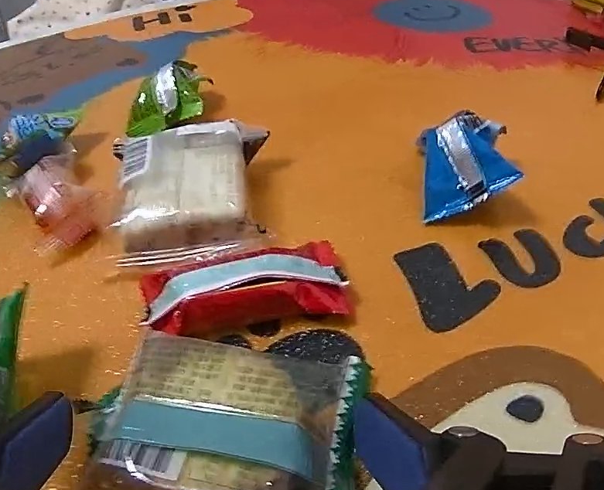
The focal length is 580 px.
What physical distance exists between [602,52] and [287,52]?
23.4cm

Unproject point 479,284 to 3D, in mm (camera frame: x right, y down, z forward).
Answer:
(66, 14, 207)

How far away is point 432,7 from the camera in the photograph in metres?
0.438

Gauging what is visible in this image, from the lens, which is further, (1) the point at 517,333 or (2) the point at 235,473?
(1) the point at 517,333

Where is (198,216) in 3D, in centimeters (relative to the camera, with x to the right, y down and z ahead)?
(-3.8, -1.0, 21.0)

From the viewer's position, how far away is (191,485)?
11.6cm

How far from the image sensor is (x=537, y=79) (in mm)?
334

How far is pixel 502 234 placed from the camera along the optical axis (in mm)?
227

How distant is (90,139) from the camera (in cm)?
30.6

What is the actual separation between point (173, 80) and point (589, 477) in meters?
0.263

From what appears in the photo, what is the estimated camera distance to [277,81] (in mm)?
343

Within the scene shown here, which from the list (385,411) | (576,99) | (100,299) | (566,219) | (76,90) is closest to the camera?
(385,411)

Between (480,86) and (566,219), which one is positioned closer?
(566,219)

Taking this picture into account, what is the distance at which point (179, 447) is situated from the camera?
0.395 feet

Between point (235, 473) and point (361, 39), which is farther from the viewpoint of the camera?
point (361, 39)

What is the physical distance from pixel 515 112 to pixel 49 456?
28.6 centimetres

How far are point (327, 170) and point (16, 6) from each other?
90.0 cm

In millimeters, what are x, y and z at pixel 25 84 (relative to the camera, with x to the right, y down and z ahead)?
(-201, -122, 382)

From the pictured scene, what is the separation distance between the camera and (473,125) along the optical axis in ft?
0.767

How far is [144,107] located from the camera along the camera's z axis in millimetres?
288

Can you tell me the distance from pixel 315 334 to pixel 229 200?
6.0cm

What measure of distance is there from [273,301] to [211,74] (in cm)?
21.3

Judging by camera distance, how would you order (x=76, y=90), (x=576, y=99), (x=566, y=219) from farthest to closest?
(x=76, y=90) → (x=576, y=99) → (x=566, y=219)
